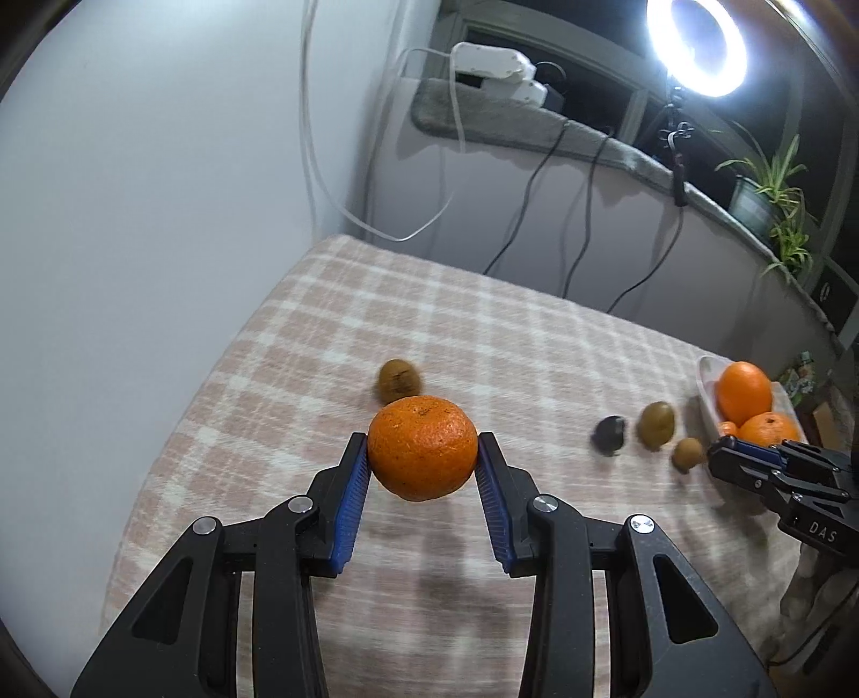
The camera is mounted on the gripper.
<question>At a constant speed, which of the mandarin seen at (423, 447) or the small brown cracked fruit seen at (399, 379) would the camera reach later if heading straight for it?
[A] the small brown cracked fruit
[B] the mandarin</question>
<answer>A</answer>
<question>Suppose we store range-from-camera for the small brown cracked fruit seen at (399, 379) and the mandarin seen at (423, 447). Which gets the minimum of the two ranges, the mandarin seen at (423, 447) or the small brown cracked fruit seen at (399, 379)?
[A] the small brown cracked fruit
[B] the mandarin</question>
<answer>B</answer>
